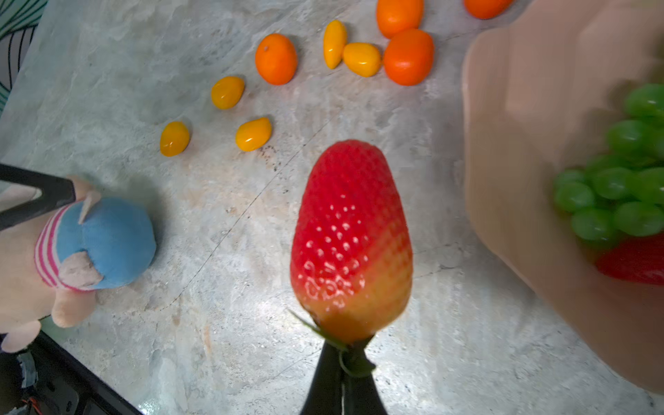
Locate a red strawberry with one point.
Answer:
(350,241)

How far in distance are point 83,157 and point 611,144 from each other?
0.540 metres

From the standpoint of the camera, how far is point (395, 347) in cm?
19.6

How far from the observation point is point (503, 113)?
172 millimetres

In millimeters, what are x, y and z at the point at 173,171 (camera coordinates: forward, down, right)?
(270, -37, -191)

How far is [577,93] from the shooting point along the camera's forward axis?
7.07 inches

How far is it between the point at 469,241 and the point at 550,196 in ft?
0.209

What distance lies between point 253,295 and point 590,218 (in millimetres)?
266

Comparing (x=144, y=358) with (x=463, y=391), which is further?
(x=144, y=358)

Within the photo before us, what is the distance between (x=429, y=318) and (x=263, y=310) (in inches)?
5.98

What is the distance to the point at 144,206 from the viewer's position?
273mm

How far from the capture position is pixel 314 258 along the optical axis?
69 mm

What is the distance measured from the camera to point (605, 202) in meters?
0.147

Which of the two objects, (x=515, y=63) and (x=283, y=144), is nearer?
(x=515, y=63)

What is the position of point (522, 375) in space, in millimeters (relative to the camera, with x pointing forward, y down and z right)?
(175, 119, 139)

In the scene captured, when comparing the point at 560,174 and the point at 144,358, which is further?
the point at 144,358

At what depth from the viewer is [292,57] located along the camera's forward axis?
0.229 metres

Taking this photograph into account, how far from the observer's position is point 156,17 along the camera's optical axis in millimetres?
307
